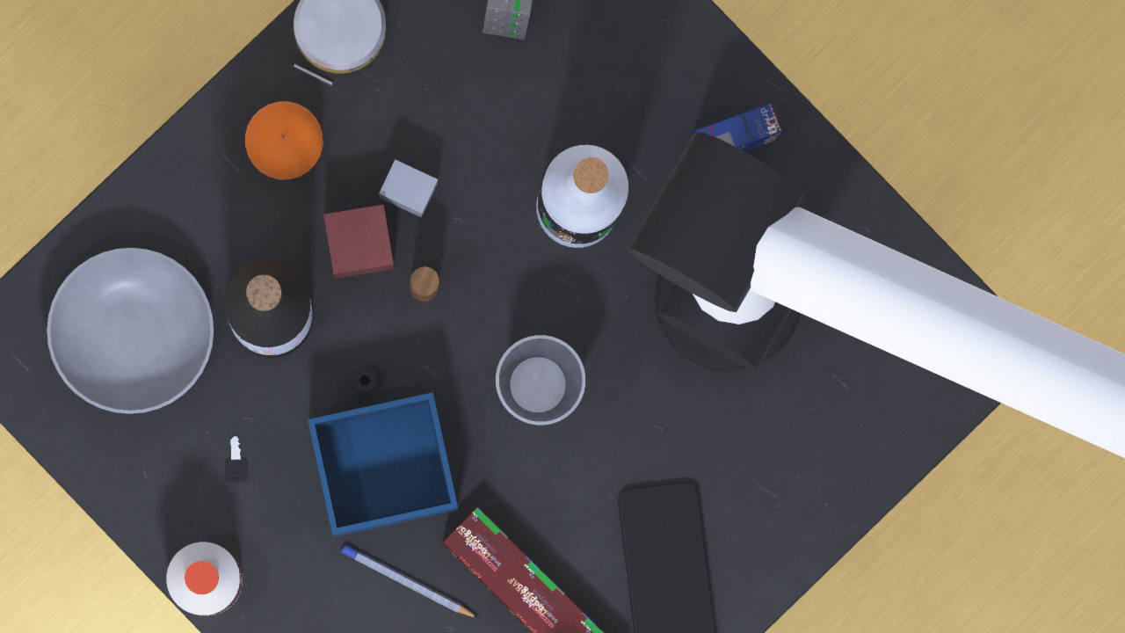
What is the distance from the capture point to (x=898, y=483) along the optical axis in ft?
14.649

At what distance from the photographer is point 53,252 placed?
4451 mm

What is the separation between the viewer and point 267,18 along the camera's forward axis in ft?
17.622

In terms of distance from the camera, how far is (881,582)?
5.353 metres

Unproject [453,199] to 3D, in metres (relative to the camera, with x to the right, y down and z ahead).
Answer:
(-0.101, -0.109, 4.468)

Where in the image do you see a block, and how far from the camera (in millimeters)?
[408,188], 4425 millimeters

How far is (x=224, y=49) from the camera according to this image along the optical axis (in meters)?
5.367

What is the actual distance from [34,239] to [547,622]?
115.7 cm

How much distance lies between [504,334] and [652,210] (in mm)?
519

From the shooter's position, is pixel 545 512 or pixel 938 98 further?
pixel 938 98

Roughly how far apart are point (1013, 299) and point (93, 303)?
1.324m

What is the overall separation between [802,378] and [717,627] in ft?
0.797

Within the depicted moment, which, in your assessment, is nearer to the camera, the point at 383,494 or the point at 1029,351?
the point at 1029,351

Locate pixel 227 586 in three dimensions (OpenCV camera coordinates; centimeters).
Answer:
(-30.1, 24.2, 432.9)

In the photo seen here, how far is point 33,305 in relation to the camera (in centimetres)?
444.7

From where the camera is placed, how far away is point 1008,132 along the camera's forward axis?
5393 millimetres

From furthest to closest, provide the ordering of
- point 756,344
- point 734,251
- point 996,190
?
point 996,190, point 756,344, point 734,251

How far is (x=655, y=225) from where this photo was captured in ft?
12.953
